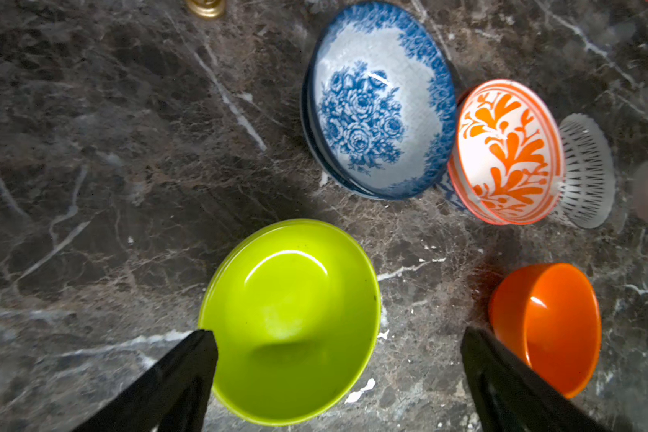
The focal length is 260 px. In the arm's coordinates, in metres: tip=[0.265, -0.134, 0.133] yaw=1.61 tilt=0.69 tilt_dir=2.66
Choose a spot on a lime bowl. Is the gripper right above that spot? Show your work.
Lime bowl: at (291, 311)
Going straight down, the gripper lands at: (284, 283)
Error right in the picture ≈ 0.006 m
Error up in the picture ≈ -0.020 m
Picture right, in the arm's axes = (cos(yaw), sin(yaw)) = (cos(1.61), sin(1.61)) = (-0.039, 0.999)
Picture up, in the arm's axes = (-sin(yaw), cos(yaw)) = (-0.999, -0.039)
Move = error right × picture right + error up × picture up = 0.006 × (-0.039, 0.999) + (-0.020) × (-0.999, -0.039) = (0.020, 0.007) m
Goal = tip + move = (0.265, -0.134) + (0.020, 0.007) = (0.285, -0.127) m
Length of the move = √(0.020² + 0.007²) = 0.021 m
Lined up (within 0.02 m)? 0.021 ≥ 0.02, so no
